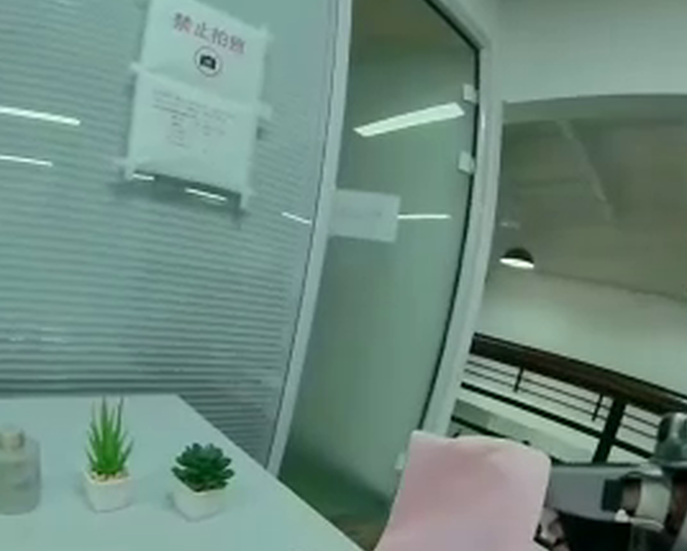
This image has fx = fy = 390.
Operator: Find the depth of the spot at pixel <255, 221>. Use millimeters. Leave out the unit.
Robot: 1028
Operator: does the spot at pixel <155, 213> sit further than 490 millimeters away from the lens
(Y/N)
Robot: Y
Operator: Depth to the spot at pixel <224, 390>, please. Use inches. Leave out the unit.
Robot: 38.9
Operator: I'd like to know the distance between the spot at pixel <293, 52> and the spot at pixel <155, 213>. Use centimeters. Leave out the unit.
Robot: 62.5
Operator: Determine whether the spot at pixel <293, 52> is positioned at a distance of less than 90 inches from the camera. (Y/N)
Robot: Y
